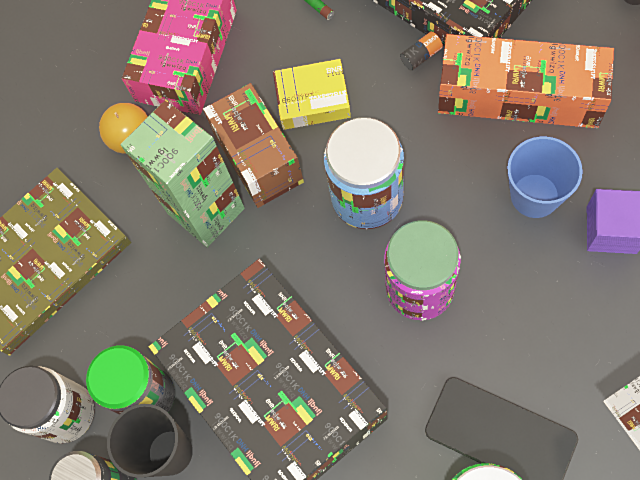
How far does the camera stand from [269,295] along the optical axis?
3.134 ft

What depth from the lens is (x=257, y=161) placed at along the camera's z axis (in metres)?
1.02

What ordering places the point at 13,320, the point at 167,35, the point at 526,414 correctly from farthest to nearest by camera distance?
1. the point at 167,35
2. the point at 13,320
3. the point at 526,414

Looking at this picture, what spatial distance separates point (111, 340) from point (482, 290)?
444 mm

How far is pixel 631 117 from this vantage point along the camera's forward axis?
3.547 ft

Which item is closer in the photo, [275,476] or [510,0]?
[275,476]

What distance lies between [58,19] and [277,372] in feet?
2.01

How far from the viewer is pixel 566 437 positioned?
0.95 meters

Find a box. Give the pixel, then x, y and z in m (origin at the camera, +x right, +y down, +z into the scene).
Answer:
(311, 94), at (-0.011, -0.183, 1.098)

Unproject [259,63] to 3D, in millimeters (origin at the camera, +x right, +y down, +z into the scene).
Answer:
(-80, -233, 1153)

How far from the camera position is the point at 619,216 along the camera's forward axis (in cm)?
98.0

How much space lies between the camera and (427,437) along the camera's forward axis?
972 millimetres

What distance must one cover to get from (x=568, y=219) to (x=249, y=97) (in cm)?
40.9

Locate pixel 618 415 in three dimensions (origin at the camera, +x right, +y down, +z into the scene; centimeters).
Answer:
(27.2, 16.0, 79.6)

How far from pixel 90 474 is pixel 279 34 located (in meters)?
0.61

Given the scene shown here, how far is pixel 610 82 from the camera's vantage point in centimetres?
101.9

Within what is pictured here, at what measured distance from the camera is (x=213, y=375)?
0.93 metres

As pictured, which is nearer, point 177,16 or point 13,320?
point 13,320
